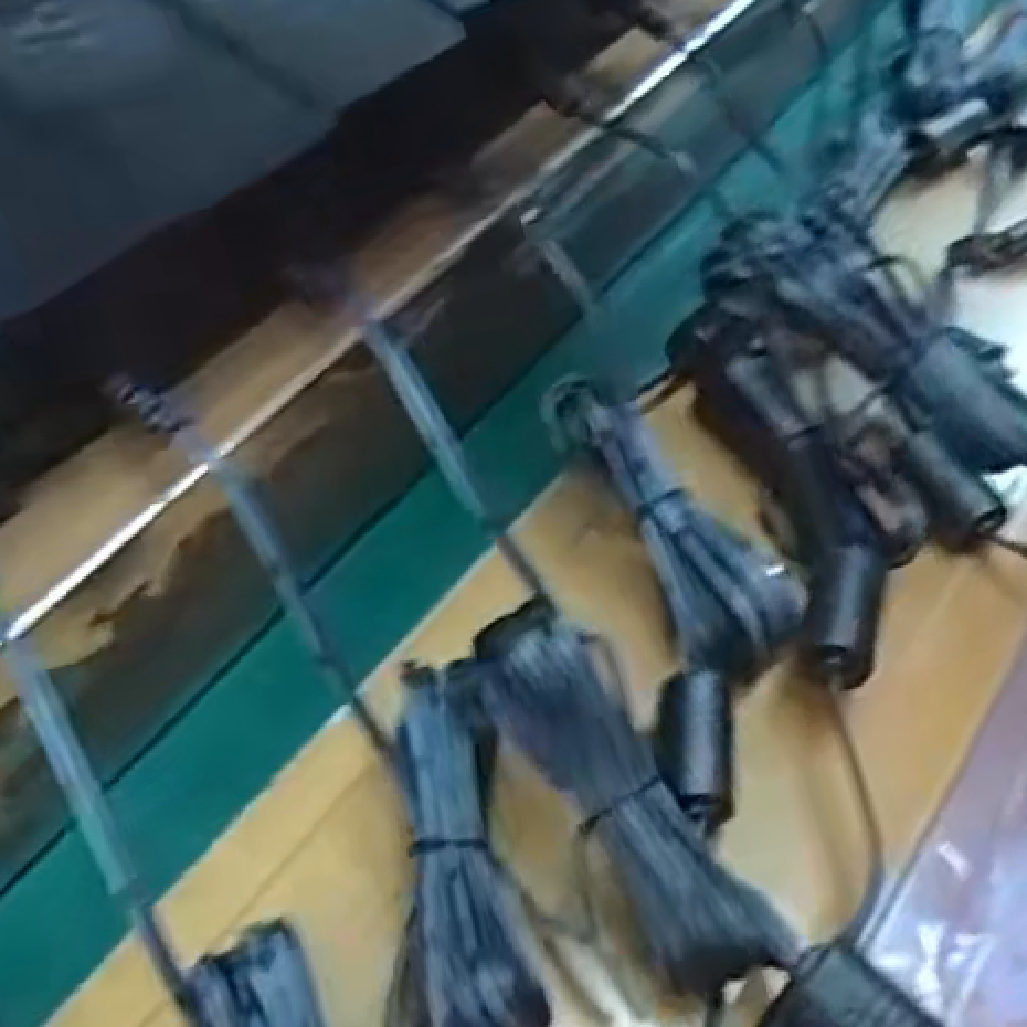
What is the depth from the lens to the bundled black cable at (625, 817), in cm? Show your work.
Edge pixels: (499, 618), (745, 976)
Actual size across the view ≈ 7.4 cm
Size in pixels = √((745 - 499)² + (976 - 618)²) = 434 px
Focal length ≈ 1270 px
Depth = focal length · actual size / size in pixels = 1270 · 7.4 / 434 = 21.7 cm
